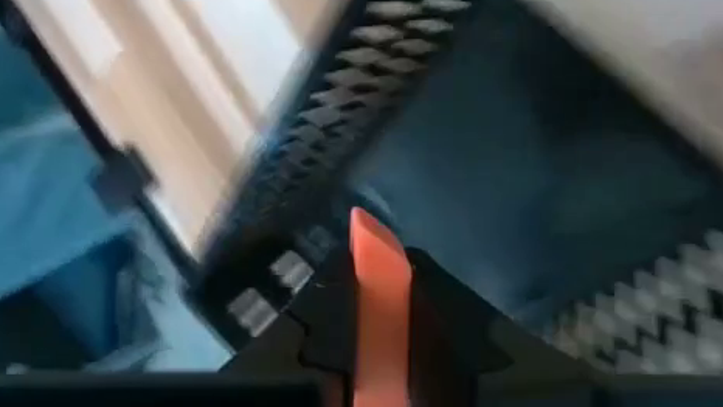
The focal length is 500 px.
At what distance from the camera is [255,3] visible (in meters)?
0.175

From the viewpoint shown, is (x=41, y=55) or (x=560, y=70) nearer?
(x=560, y=70)

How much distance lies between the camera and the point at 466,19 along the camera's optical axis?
136 millimetres

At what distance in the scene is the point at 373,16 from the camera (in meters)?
0.113

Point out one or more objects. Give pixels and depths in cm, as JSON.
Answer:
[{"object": "orange stick", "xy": [376, 325], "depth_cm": 8.5}]

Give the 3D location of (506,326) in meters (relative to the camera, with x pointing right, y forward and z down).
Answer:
(0.020, 0.073, 0.017)

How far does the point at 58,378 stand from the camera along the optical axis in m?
0.036

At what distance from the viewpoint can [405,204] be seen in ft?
0.580

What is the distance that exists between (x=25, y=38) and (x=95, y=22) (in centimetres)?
6.8

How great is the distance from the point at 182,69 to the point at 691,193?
0.185 metres

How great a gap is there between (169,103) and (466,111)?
0.138m

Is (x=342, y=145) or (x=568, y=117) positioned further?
(x=342, y=145)

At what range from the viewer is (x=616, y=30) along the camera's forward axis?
12.8 cm

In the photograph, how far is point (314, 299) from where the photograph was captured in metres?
0.080

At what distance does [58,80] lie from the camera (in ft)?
0.845

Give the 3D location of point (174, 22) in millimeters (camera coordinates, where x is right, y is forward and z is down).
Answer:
(-76, 198, -74)

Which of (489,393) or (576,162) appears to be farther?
(576,162)

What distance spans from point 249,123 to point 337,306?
5.58 inches
